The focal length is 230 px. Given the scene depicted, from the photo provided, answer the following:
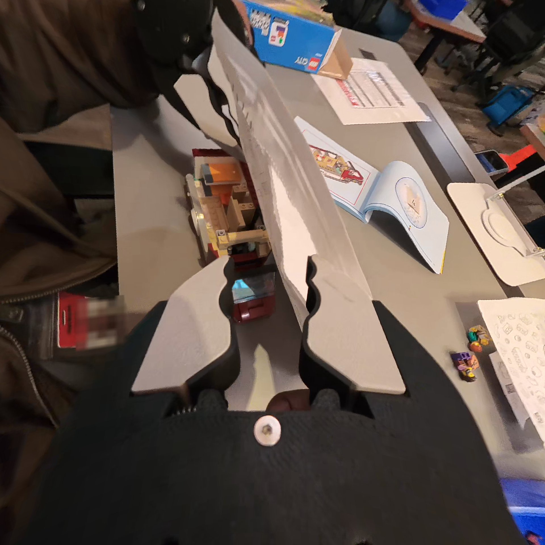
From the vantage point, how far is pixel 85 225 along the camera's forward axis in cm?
30.2

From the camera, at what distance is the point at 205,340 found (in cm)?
7.5

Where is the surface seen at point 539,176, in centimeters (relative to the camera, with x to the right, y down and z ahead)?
(148.2, -53.2, 127.1)

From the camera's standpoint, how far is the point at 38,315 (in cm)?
21.2

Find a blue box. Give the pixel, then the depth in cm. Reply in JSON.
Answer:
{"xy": [292, 38], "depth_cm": 42.3}

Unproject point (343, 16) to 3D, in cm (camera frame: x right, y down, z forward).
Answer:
(53.2, -190.5, 170.4)

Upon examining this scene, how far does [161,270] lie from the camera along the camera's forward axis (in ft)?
0.806

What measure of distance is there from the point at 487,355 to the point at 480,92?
4.628 metres

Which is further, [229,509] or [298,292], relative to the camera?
[298,292]

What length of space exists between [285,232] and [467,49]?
5.826 m

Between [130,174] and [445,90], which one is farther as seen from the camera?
[445,90]

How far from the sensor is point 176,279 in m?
0.246

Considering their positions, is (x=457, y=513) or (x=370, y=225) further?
(x=370, y=225)

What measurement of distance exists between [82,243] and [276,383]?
26.1 centimetres

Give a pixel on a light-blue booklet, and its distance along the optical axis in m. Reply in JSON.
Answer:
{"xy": [413, 212], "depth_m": 0.351}

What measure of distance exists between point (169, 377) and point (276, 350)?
194 millimetres

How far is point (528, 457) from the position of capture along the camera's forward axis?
283 millimetres

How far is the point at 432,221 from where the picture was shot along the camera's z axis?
15.28 inches

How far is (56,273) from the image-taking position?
0.730ft

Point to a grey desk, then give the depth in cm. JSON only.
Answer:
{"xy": [153, 236], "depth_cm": 25.7}
